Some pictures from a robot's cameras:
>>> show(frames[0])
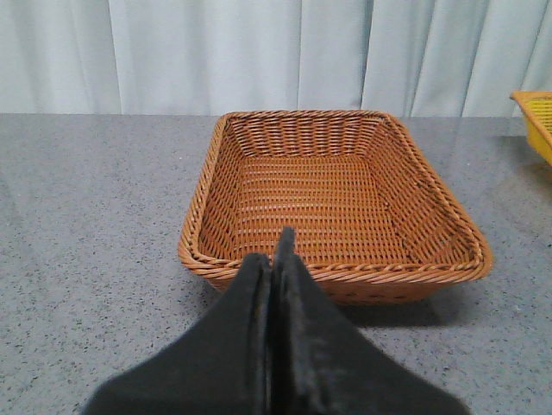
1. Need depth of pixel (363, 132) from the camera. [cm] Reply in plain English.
Measured from the camera, pixel (363, 132) is 59.1 cm away.
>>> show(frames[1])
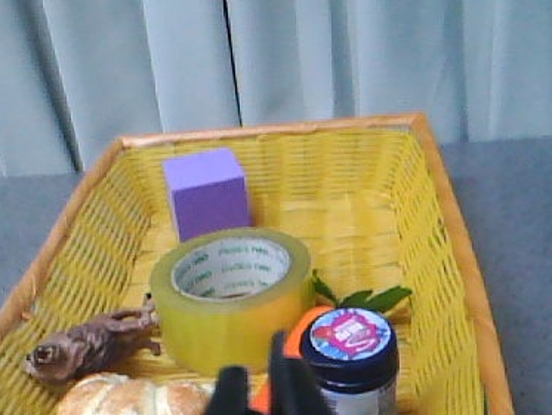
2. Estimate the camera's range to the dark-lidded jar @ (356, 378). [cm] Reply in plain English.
From the viewpoint of this photo, the dark-lidded jar @ (356, 378) is 35.0 cm away.
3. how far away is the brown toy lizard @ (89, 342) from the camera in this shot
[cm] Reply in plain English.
The depth of the brown toy lizard @ (89, 342) is 43.4 cm.
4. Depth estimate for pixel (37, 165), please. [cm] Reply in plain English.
Pixel (37, 165) appears at a camera distance of 82.0 cm.
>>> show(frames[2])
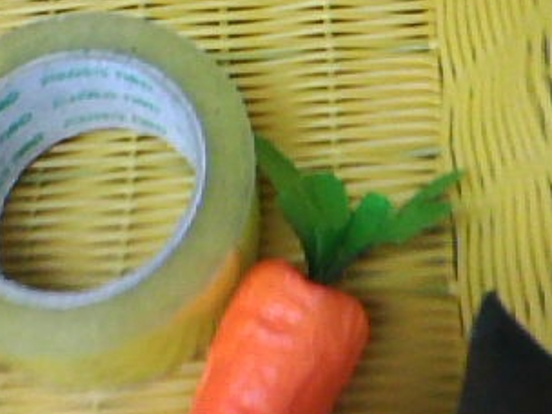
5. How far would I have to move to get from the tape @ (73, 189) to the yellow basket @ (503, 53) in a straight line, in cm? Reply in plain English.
From the tape @ (73, 189) to the yellow basket @ (503, 53) it is 15.3 cm.
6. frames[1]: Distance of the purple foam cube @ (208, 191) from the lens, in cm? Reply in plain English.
The purple foam cube @ (208, 191) appears at a camera distance of 57.8 cm.
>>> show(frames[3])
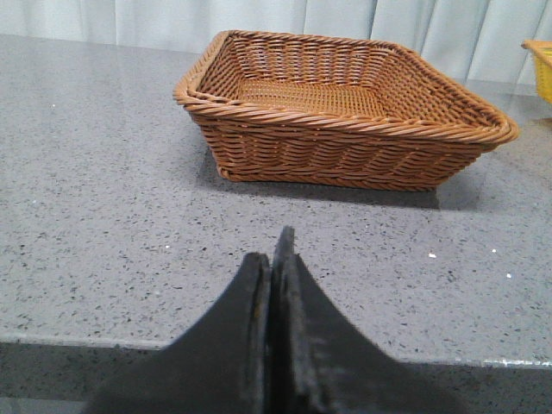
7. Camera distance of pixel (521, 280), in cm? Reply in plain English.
The camera is separated from pixel (521, 280) by 24.9 cm.
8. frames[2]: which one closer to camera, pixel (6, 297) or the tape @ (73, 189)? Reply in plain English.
In the comparison between pixel (6, 297) and the tape @ (73, 189), the closer to the camera is pixel (6, 297).
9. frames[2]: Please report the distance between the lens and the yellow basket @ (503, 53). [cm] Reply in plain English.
The z-distance from the camera to the yellow basket @ (503, 53) is 29.0 cm.
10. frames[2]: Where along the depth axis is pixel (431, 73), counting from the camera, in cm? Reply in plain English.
The z-distance from the camera to pixel (431, 73) is 32.5 cm.
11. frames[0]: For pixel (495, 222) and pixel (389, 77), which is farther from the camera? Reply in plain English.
Between pixel (495, 222) and pixel (389, 77), the more distant from the lens is pixel (389, 77).
